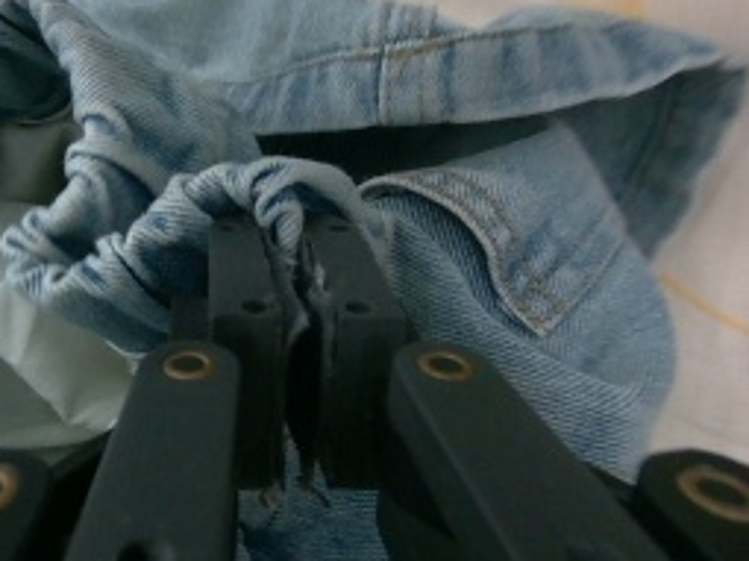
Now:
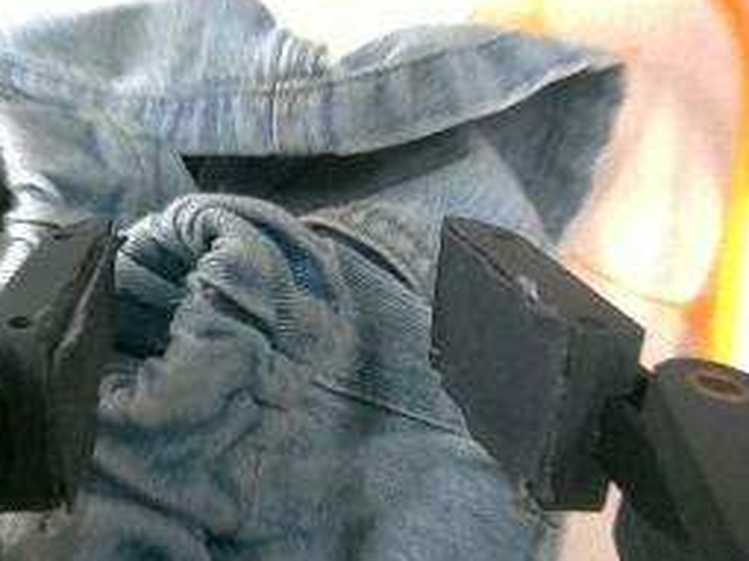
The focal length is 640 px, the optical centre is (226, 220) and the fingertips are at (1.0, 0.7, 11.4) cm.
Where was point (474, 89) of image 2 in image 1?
[603, 67]
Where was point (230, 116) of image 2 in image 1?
[324, 86]
